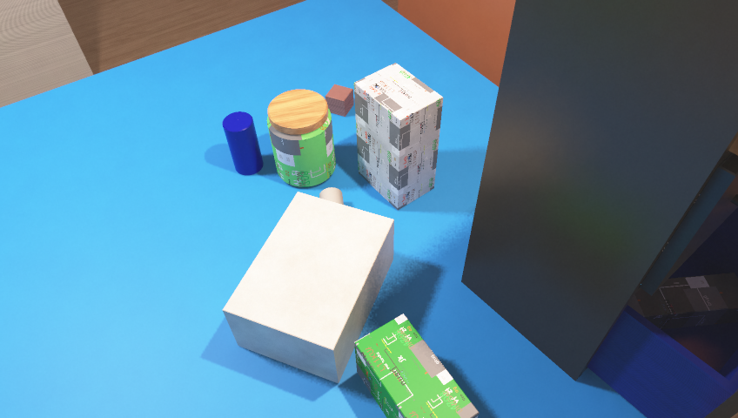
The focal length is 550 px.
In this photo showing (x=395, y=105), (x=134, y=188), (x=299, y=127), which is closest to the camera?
(x=395, y=105)

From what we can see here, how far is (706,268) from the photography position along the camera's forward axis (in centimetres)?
68.4

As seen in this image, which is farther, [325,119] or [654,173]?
[325,119]

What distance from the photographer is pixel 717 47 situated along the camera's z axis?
0.318 metres

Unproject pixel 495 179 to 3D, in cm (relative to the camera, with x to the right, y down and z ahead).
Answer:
(12.4, -2.9, 54.1)

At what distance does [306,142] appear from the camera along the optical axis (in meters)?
0.744

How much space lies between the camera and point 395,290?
0.699 metres

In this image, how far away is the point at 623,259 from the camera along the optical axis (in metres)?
0.462

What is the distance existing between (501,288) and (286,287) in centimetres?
24.6

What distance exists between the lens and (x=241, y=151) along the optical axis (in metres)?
0.795

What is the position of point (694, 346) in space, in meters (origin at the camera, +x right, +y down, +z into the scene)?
(0.371, 0.156, 0.627)

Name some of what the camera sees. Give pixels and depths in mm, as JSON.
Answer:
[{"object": "block", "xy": [339, 100], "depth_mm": 895}, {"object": "box", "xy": [397, 133], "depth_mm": 677}, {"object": "jar", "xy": [301, 138], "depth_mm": 739}]

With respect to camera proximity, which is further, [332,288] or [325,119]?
[325,119]

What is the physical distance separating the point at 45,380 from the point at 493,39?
3.093ft

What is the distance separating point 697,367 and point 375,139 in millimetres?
440

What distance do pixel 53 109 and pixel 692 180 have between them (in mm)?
966

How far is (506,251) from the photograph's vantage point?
59.0cm

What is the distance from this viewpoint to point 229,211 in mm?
790
